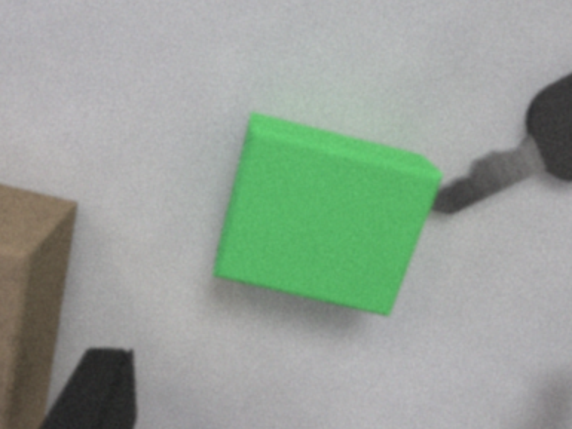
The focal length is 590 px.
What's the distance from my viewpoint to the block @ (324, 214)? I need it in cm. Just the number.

10.5

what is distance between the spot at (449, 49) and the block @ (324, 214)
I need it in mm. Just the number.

40

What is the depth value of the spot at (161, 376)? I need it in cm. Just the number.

13.4

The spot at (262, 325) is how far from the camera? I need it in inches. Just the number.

5.1

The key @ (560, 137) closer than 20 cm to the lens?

yes

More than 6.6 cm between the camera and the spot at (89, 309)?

yes

